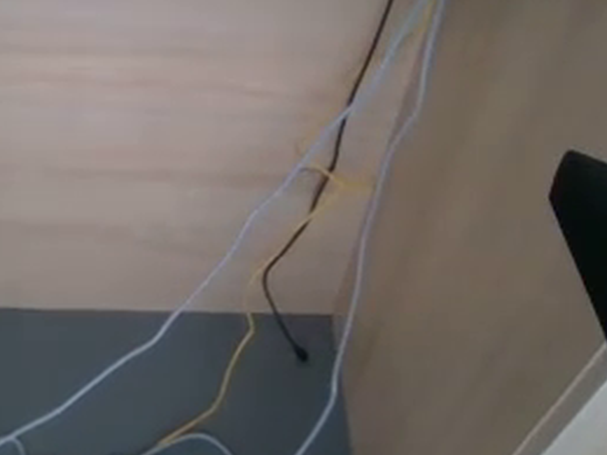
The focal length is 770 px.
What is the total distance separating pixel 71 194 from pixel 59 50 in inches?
9.12

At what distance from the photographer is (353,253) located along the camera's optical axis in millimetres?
1164

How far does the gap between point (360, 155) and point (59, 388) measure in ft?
1.807

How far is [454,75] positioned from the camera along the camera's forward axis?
0.827 m

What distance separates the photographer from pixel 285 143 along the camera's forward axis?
1010 mm

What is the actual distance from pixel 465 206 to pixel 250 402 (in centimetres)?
52.1

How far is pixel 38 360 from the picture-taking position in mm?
1143

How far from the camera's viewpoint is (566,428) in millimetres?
619

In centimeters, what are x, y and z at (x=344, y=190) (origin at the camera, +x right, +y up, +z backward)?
(5.5, 4.9, -107.8)

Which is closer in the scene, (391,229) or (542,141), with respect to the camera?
(542,141)

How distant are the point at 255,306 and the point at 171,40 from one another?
0.514 metres

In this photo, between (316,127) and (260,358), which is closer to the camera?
(316,127)

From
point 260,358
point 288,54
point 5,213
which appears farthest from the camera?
point 260,358

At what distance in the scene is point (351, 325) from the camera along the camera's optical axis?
3.842ft

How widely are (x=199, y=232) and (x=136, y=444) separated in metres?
0.313

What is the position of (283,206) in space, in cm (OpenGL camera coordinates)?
(-2.7, 2.7, -108.9)

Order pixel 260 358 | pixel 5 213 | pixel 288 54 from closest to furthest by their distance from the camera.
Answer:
pixel 288 54, pixel 5 213, pixel 260 358

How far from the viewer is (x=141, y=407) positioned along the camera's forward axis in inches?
44.39

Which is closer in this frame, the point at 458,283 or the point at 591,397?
the point at 591,397

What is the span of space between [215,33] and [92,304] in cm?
52.8

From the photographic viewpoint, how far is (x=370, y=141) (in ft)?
3.335

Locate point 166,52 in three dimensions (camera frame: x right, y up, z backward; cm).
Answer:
(-15.6, 20.0, -88.5)

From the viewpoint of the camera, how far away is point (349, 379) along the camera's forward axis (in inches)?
46.51
